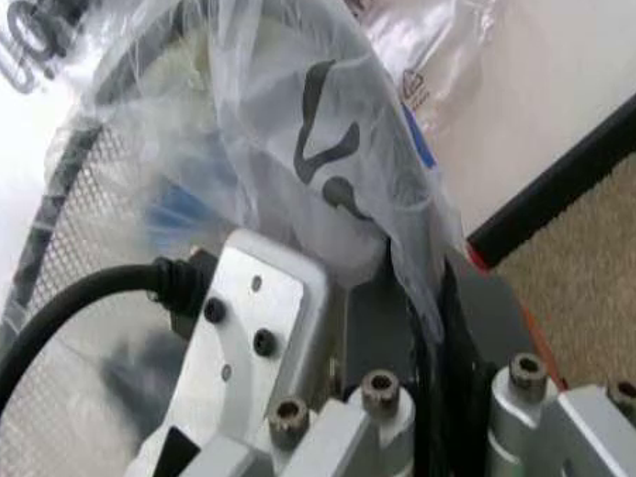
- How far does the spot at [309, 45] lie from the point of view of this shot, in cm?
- Close to 12.4 cm.
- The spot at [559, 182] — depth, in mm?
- 457 mm.
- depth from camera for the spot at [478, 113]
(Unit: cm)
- About 41.5 cm.
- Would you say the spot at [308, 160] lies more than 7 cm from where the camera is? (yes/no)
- yes
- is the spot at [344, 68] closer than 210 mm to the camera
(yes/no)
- yes
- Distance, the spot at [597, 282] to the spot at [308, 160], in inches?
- My estimate is 16.3 in.
